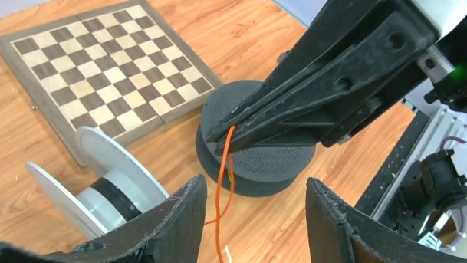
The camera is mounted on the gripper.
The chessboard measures 286 millimetres across.
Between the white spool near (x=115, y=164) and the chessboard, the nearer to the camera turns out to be the white spool.
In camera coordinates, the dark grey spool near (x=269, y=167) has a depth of 517 millimetres.
